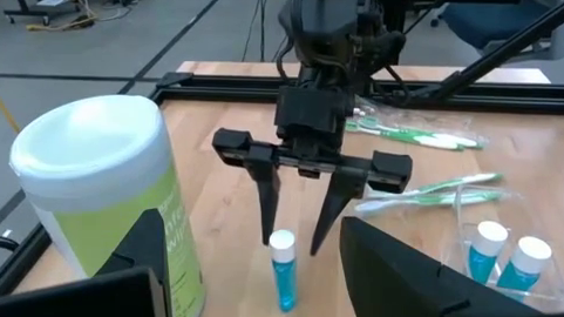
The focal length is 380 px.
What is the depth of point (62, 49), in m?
3.385
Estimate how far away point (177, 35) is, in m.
3.434
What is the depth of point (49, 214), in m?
0.246
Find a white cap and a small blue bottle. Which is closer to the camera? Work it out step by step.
White cap: pixel (283, 236), depth: about 33.5 cm
Small blue bottle: pixel (534, 253), depth: about 29.4 cm
Compare the depths: 29.4 < 33.5
Closer: small blue bottle
